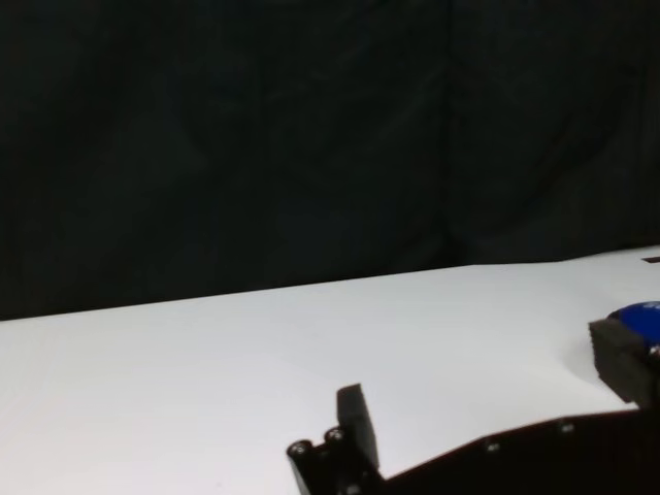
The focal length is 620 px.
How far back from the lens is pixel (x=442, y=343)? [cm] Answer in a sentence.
That's 44.1 cm.
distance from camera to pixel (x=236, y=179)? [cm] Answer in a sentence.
That's 52.2 cm.
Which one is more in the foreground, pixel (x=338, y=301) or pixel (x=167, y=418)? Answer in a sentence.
I'd say pixel (x=167, y=418).
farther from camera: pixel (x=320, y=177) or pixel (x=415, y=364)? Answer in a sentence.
Pixel (x=320, y=177) is the more distant one.
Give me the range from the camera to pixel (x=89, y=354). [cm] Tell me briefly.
45.7 cm.
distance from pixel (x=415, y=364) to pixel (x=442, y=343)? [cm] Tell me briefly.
Roughly 3.8 cm in a straight line.
